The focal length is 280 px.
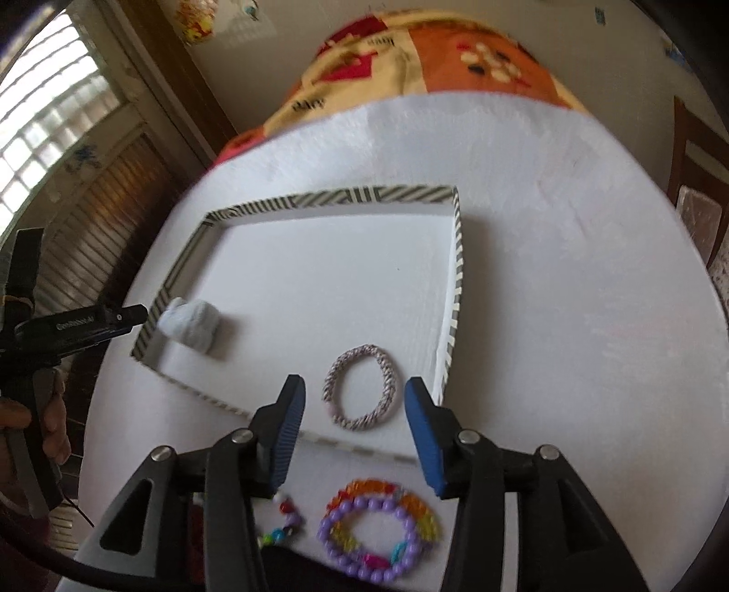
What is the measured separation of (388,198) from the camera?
0.261 metres

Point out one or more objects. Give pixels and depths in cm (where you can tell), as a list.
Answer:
- partly hidden multicoloured bead string (289, 526)
- braided pink-grey bracelet (363, 386)
- striped-edged tray (328, 198): 28.2 cm

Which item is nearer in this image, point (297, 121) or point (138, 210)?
point (297, 121)

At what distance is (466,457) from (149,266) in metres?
0.531

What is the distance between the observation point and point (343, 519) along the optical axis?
0.151m

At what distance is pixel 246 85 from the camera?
0.523 metres

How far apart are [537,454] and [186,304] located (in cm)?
30.6

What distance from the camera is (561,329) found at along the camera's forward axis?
0.171 meters

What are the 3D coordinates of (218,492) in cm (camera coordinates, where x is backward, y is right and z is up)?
(-5.2, -3.3, -4.5)

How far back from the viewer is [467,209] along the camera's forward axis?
10.00 inches

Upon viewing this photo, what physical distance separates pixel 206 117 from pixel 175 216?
0.374 meters

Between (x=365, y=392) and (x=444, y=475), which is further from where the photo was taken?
(x=365, y=392)

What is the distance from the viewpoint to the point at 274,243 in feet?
1.014

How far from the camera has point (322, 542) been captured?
137mm

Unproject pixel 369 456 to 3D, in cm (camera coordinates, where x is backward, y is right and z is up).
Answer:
(-17.1, 1.2, -9.9)

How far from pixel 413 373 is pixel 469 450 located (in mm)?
127

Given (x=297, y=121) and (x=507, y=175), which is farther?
(x=297, y=121)

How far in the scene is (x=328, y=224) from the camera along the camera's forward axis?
29.7 cm
